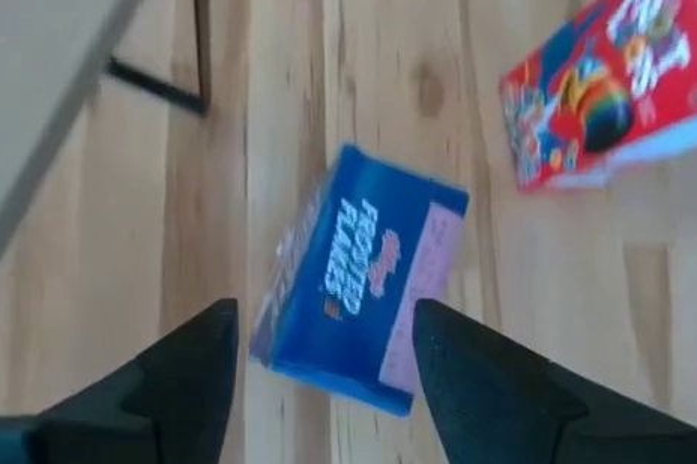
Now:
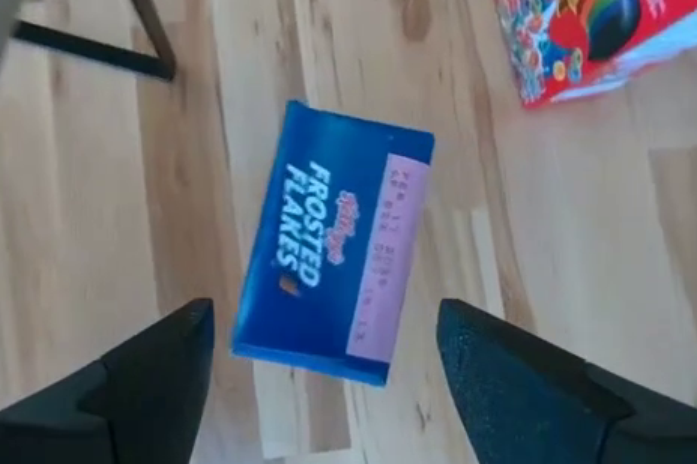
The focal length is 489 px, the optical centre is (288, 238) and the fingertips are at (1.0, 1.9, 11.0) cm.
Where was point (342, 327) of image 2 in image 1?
[377, 354]
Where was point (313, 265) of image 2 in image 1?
[356, 294]
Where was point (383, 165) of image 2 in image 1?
[426, 212]
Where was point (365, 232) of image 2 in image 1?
[404, 270]
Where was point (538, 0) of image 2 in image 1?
[541, 96]
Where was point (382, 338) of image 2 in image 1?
[409, 370]
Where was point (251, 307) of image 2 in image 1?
[294, 326]
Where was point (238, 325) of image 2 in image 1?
[278, 342]
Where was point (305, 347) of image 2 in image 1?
[341, 369]
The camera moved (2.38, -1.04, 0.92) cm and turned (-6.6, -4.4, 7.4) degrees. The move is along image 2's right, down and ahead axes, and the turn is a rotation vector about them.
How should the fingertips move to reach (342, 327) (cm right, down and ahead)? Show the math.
Match in image 1: (377, 354)
Lens distortion: small
With the camera's turn undone = (377, 354) rotated by (6.6, 4.4, -7.4) degrees = (425, 283)
Disparity in x = 425 - 342 = 83 px
Pixels from centre = 425 - 288 = 137 px
Depth = (focal length · move right - pixels from centre · move ahead) / disparity = (489 · 2.38 - 137 · 0.92) / 83 = (1163.82 - 126.04) / 83 = 1037.78 / 83 = 12.5 cm
Right of the camera = (x - centre x) · depth / focal length = (342 - 288) · 12.5 / 489 = 1.4 cm
Down from the camera = (y - centre y) · depth / focal length = (327 - 238) · 12.5 / 489 = 2.3 cm
From the fingertips = (right, down, depth) - fingertips = (1.4, 2.3, 12.5) - (1.0, 1.9, 11.0) = (0.4, 0.4, 1.5) cm
Between the fingers? maybe
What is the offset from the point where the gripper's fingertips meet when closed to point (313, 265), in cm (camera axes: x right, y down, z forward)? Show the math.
Match in image 1: (356, 294)
Lens distortion: small
With the camera's turn undone = (356, 294) rotated by (6.6, 4.4, -7.4) degrees = (397, 226)
Disparity in x = 397 - 313 = 84 px
Pixels from centre = 397 - 288 = 109 px
Depth = (focal length · move right - pixels from centre · move ahead) / disparity = (489 · 2.38 - 109 · 0.92) / 84 = (1163.82 - 100.28) / 84 = 1063.54 / 84 = 12.7 cm
Right of the camera = (x - centre x) · depth / focal length = (313 - 288) · 12.7 / 489 = 0.6 cm
Down from the camera = (y - centre y) · depth / focal length = (265 - 238) · 12.7 / 489 = 0.7 cm
From the fingertips = (right, down, depth) - fingertips = (0.6, 0.7, 12.7) - (1.0, 1.9, 11.0) = (-0.4, -1.2, 1.7) cm
Between the fingers? no
